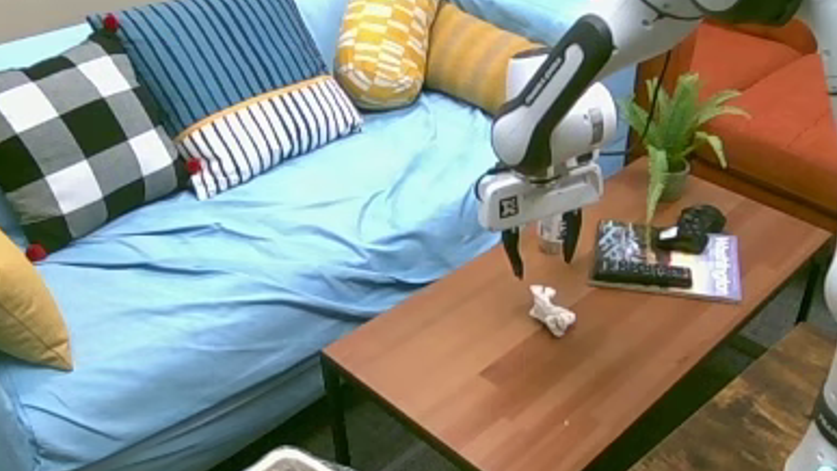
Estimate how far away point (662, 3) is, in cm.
91.1
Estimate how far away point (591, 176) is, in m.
1.301
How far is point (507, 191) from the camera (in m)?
1.247
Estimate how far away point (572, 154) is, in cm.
112.4
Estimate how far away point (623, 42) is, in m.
0.952
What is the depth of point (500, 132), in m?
1.095
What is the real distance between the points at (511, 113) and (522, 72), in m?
0.115
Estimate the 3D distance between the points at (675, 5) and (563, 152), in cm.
25.9
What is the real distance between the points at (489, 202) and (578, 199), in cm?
15.2
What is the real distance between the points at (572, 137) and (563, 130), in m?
0.017
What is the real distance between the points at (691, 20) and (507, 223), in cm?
44.1
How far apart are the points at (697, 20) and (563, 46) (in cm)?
15.1
